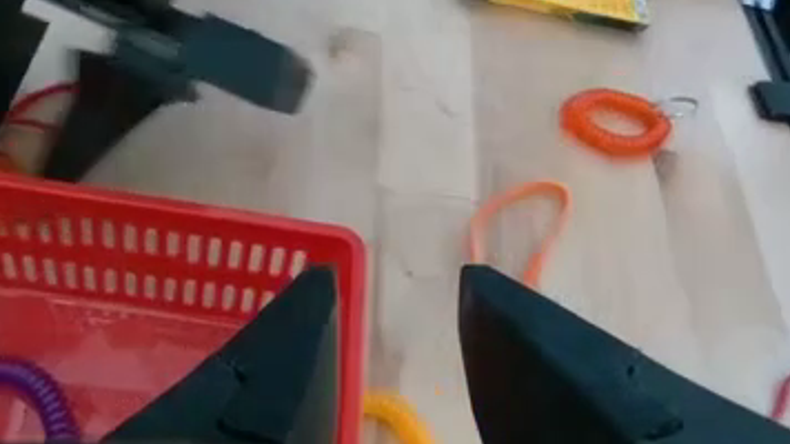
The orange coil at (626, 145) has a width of 5.4 centimetres.
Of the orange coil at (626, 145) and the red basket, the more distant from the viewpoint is the orange coil.
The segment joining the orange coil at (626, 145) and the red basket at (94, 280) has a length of 25.3 centimetres.
